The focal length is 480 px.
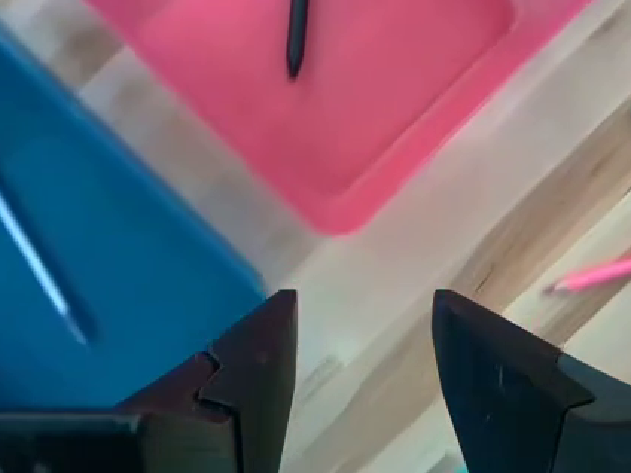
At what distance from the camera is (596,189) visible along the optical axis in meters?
0.290

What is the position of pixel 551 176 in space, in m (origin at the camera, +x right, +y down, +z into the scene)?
(0.143, -0.037, 0.288)

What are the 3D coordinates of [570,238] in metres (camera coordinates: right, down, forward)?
(0.158, 0.001, 0.293)

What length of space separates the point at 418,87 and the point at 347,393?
0.624 feet

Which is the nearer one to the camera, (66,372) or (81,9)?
(81,9)

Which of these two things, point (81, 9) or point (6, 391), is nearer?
point (81, 9)

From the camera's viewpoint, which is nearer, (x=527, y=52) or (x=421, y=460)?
(x=527, y=52)

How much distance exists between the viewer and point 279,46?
0.273 metres

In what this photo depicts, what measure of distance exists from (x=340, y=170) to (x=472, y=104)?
0.088 m

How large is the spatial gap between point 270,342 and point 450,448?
0.275m

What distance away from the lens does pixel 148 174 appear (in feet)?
0.914

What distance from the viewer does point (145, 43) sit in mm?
270

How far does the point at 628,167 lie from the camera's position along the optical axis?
289 mm

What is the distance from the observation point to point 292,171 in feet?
0.925

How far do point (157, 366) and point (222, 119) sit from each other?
15.2 cm

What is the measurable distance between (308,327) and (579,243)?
0.576 feet

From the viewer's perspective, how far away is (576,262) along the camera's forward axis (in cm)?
29.5

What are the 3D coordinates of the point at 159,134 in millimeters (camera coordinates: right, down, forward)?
(-89, -58, 277)

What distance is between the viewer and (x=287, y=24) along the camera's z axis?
0.271m

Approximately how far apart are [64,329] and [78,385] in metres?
0.035

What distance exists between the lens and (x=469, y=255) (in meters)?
0.292
